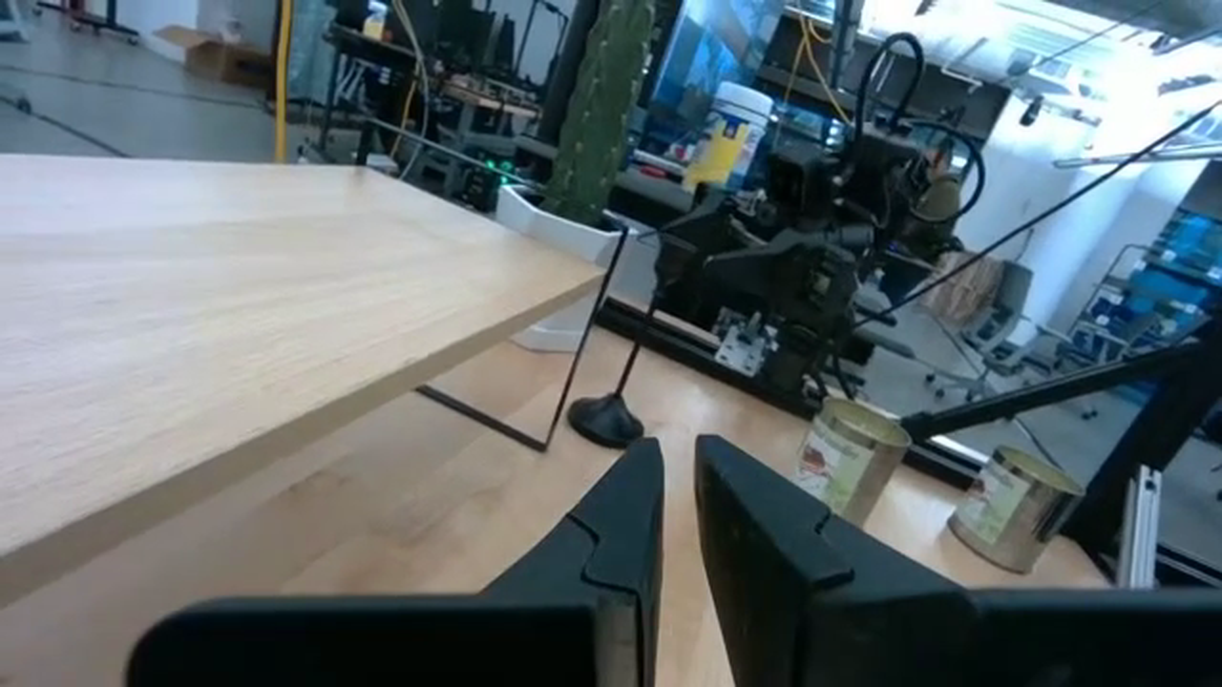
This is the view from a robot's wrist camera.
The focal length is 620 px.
Q: The length of the printed label @ x=999, y=489 is what (millimeters)? Number only.
A: 61
Q: What depth would a depth sensor at the camera report for the printed label @ x=999, y=489 (millimeters)? Number only.
A: 550
